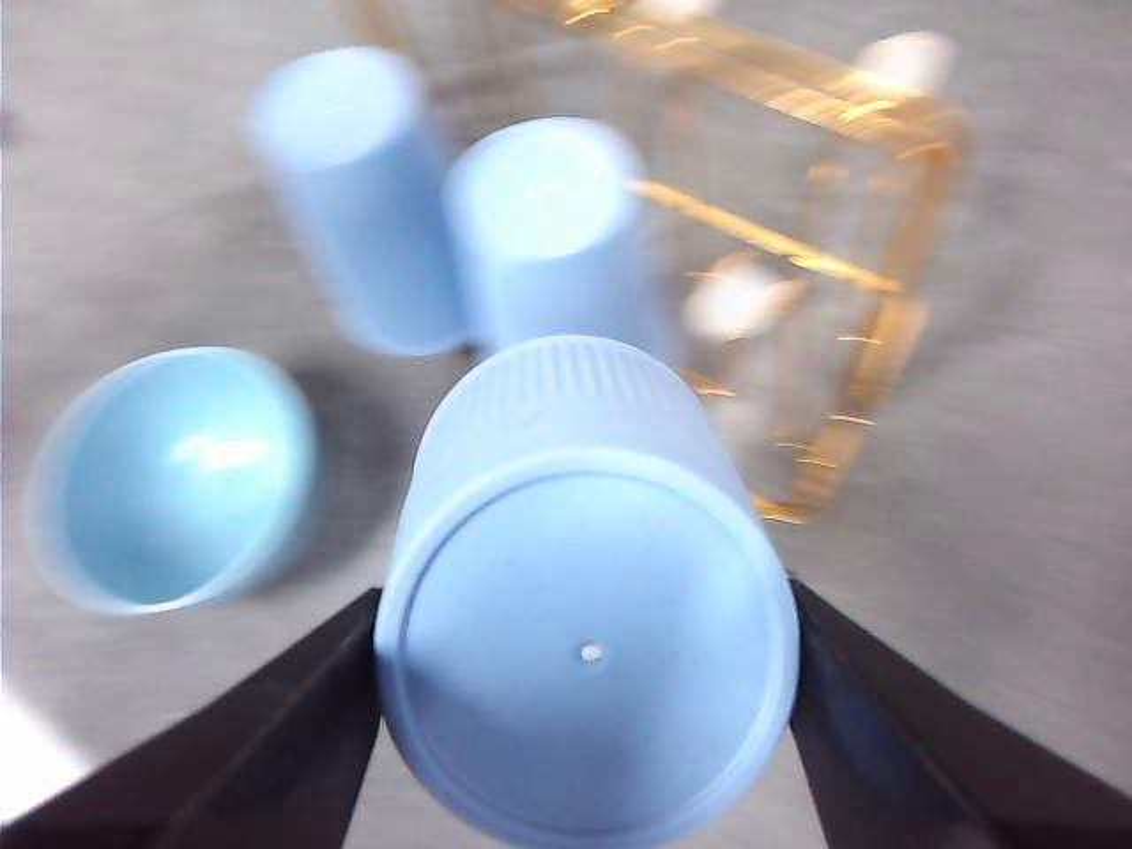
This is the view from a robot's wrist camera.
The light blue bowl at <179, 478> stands six centimetres high.
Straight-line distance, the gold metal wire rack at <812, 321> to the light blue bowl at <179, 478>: thirty-two centimetres.
